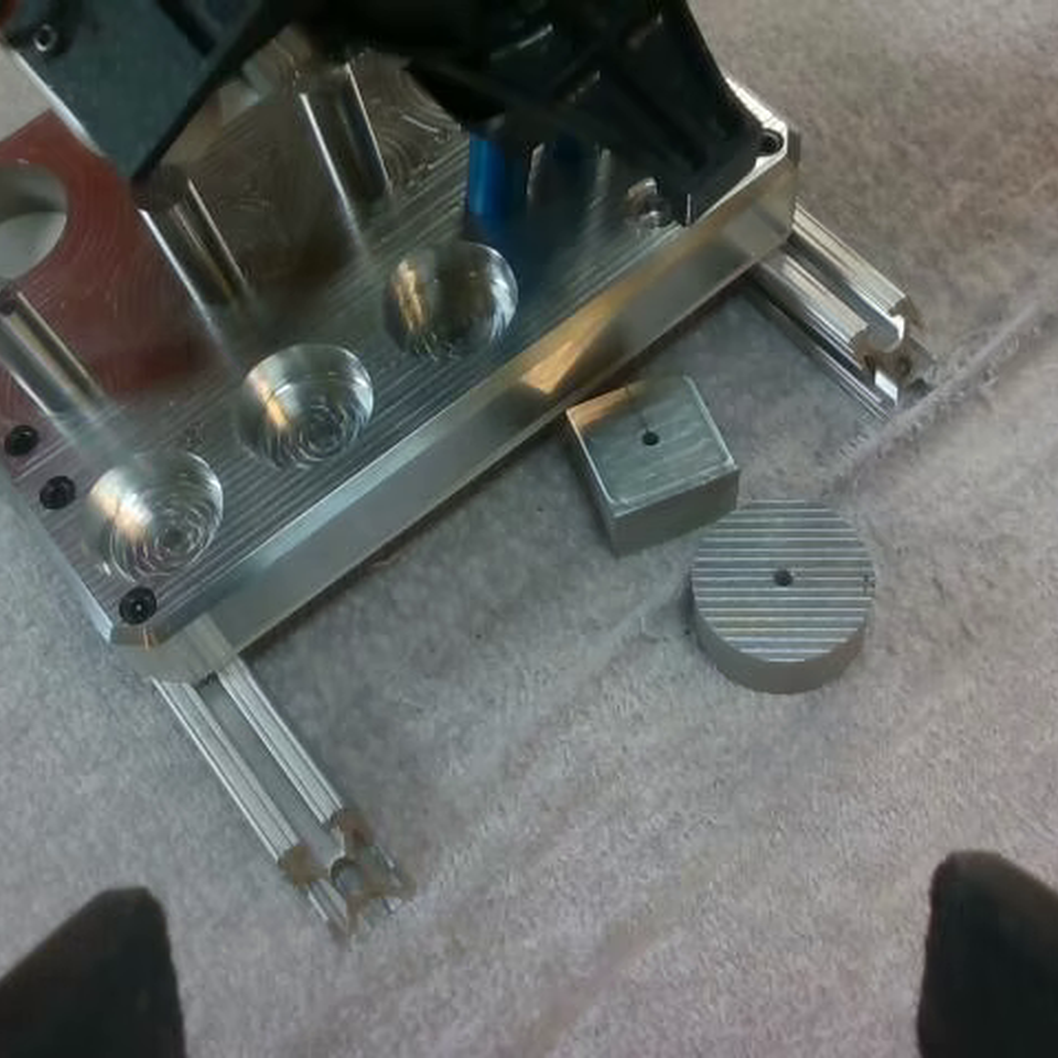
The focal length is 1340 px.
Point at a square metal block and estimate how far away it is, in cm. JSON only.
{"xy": [649, 446], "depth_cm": 39.3}
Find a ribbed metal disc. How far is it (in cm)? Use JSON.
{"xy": [781, 574], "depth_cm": 37.2}
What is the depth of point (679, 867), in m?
0.37
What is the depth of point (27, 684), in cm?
42.4
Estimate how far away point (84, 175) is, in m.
0.43
